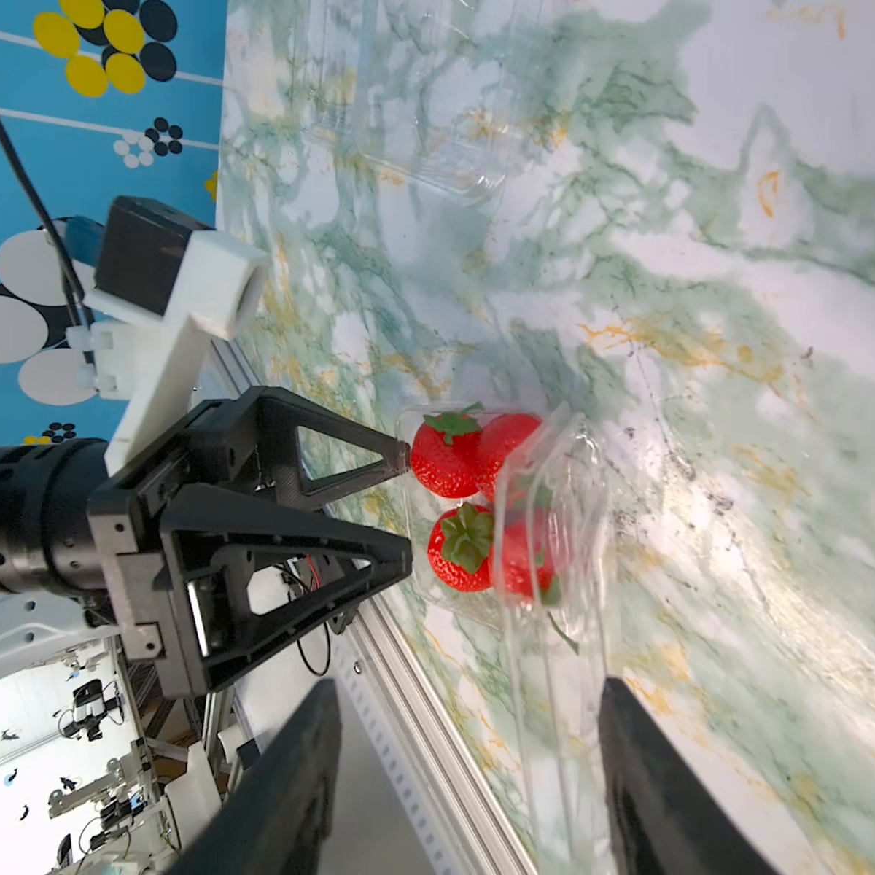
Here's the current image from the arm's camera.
- What lateral offset do the fingertips have to make up to be aligned with the red strawberry seen at (459, 542) in metres?
- right by 0.001 metres
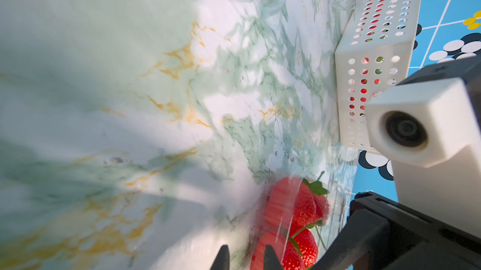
- What lateral offset do the fingertips have to make up to be aligned with the white perforated basket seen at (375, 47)?
A) right by 0.155 metres
B) left by 0.155 metres
- A
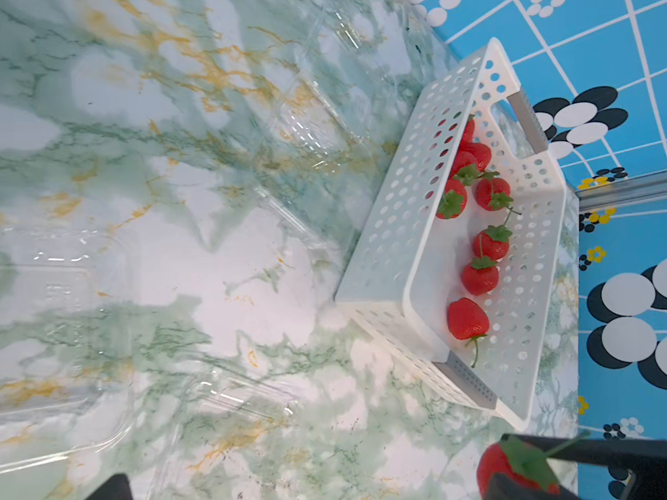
- What lateral offset do the fingertips have to make up to be aligned with the red strawberry seen at (455, 196)?
A) left by 0.157 metres
B) right by 0.157 metres
- B
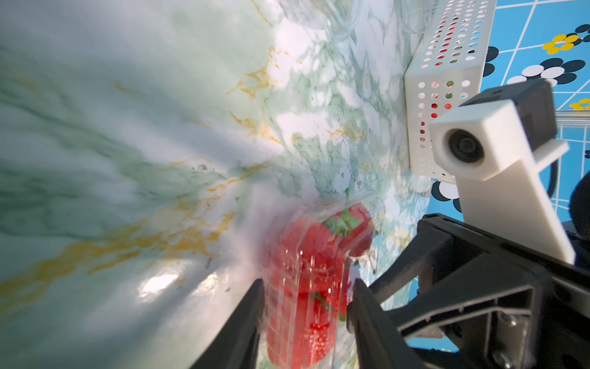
- What lateral offset do the fingertips have to make up to be aligned with the white perforated basket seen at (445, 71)?
A) right by 0.162 metres
B) left by 0.162 metres
- A
